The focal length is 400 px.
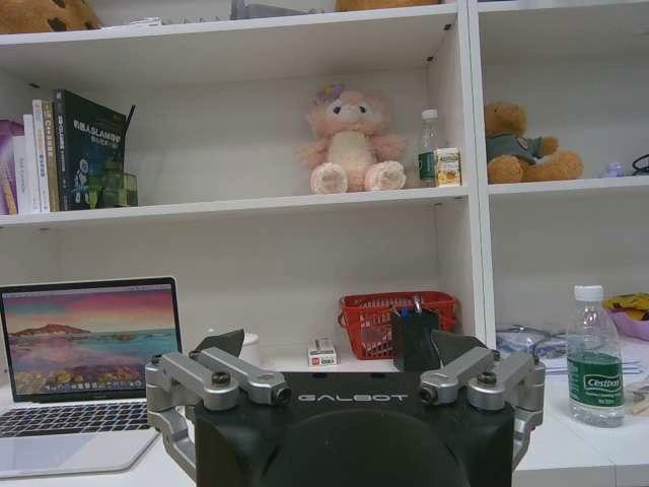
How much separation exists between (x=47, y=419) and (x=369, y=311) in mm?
576

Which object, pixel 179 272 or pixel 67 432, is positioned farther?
pixel 179 272

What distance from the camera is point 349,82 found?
0.98 m

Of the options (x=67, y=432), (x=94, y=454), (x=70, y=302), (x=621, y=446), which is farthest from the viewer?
(x=70, y=302)

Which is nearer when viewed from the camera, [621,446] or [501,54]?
[621,446]

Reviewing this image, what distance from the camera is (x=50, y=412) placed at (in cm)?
63.0

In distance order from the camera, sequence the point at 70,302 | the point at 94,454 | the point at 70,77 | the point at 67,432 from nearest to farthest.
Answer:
the point at 94,454 → the point at 67,432 → the point at 70,302 → the point at 70,77

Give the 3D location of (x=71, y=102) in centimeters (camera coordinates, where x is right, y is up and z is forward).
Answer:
(-52.5, 30.4, 83.2)

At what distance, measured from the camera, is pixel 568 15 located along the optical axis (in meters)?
0.78

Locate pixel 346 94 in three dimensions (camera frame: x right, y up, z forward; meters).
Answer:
(0.059, 0.338, 0.882)

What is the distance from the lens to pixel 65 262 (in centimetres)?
100.9

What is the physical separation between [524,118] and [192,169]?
0.79 meters

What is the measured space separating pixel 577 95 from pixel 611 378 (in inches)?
30.59

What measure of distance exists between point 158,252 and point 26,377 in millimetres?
405

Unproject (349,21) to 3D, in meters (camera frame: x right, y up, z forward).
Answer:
(0.056, 0.430, 0.753)

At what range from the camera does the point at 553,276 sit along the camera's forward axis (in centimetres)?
99.4

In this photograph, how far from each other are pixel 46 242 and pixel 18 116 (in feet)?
0.97

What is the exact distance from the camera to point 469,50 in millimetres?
749

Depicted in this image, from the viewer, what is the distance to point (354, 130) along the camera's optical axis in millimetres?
873

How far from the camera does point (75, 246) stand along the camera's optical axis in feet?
3.31

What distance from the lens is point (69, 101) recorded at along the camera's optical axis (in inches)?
32.54

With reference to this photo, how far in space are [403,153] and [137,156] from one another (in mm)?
658

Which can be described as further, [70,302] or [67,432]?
[70,302]
